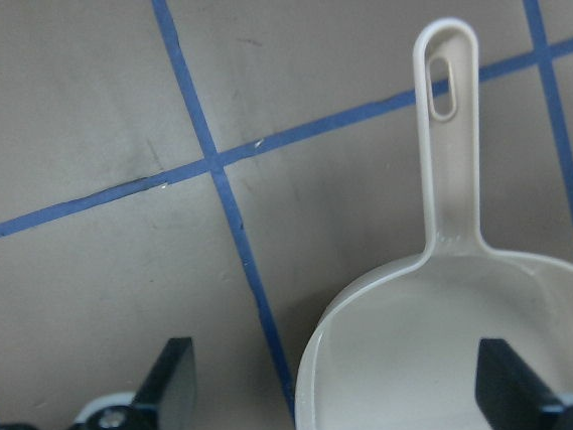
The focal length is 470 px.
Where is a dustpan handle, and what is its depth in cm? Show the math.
Position in the image: (447, 120)
Edge pixels: (419, 137), (478, 135)
Apparent span = sqrt((478 - 419)**2 + (137 - 135)**2) = 59 px
Actual span ~ 4.0 cm
Depth = focal length * actual span / apparent span = 470 * 4.0 / 59 = 31.9 cm
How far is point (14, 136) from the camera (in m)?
0.333
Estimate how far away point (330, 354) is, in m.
0.342
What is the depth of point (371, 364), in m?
0.342
